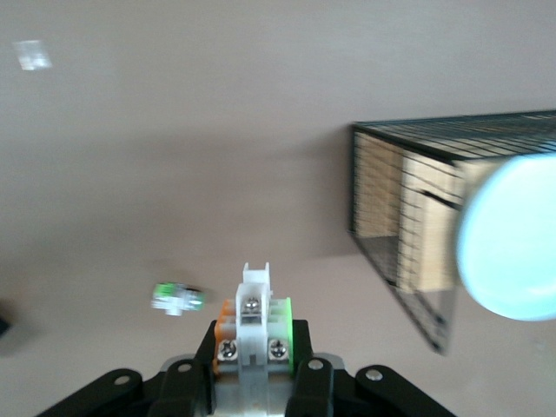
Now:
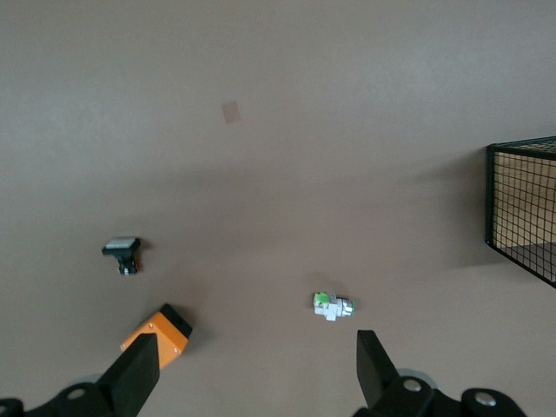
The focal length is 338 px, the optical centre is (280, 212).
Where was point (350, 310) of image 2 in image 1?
[198, 303]
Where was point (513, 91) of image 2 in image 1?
[377, 64]
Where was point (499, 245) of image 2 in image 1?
[357, 236]
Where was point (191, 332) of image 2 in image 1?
[7, 329]
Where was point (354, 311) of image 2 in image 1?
[204, 304]
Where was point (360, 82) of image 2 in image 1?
[201, 34]
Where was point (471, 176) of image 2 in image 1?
[332, 158]
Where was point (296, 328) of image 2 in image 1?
[142, 323]
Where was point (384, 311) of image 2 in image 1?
hidden
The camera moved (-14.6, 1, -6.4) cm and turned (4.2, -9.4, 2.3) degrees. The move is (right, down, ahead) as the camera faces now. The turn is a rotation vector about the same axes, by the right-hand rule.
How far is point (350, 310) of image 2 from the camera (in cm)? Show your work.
Match in image 1: (198, 303)
Lens distortion: small
Corrected for the turn = (198, 303) rotated by (-4.2, 9.4, -2.3) degrees = (258, 330)
Disparity in x = 258 − 350 = -92 px
Pixels from centre = 258 − 280 = -22 px
Depth = (focal length × move right − pixels from centre × move ahead) / disparity = (338 × (-14.6) − (-22) × (-6.4)) / (-92) = (-4934.8 − 140.8) / (-92) = -5075.6 / (-92) = 55.2 cm
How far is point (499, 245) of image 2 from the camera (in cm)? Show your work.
Match in image 1: (357, 236)
Lens distortion: small
Corrected for the turn = (357, 236) rotated by (-4.2, 9.4, -2.3) degrees = (421, 259)
Disparity in x = 421 − 499 = -78 px
Pixels from centre = 421 − 280 = 141 px
Depth = (focal length × move right − pixels from centre × move ahead) / disparity = (338 × (-14.6) − 141 × (-6.4)) / (-78) = (-4934.8 − (-902.4)) / (-78) = -4032.4 / (-78) = 51.7 cm
